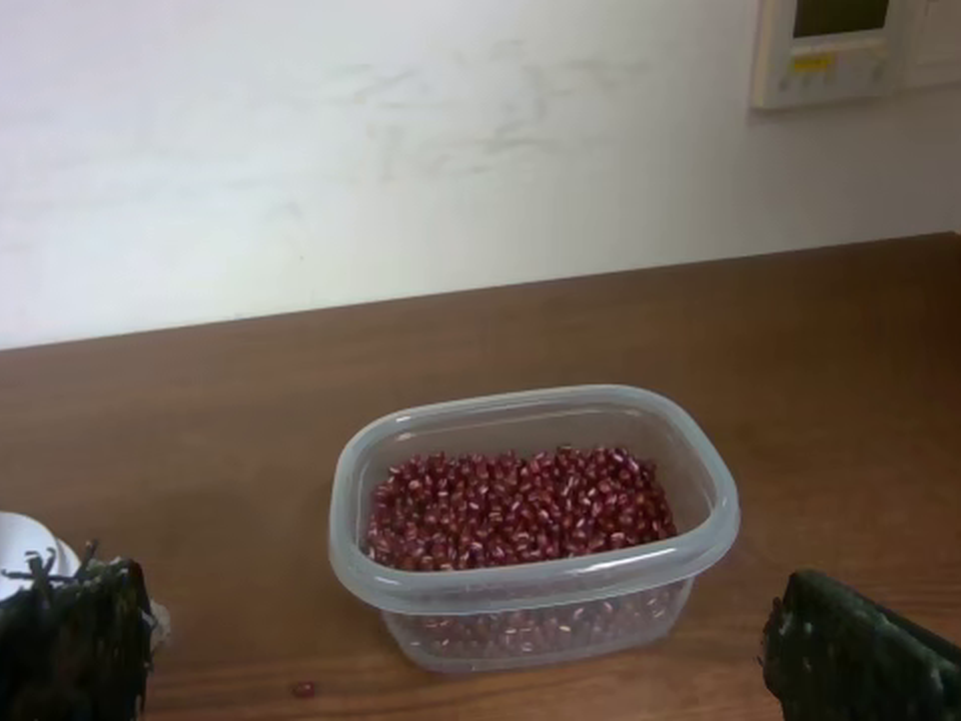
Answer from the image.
Prompt: What's the approach-axis offset to the bowl near [459, 613] from the fingertips?
1) 5.4 centimetres
2) 16.6 centimetres
3) 9.5 centimetres
4) 3.1 centimetres
Response: 3

Prompt: Looking at the image, how far left or right of the fingertips is the bowl near [459, 613]?
Response: left: 0.4 centimetres

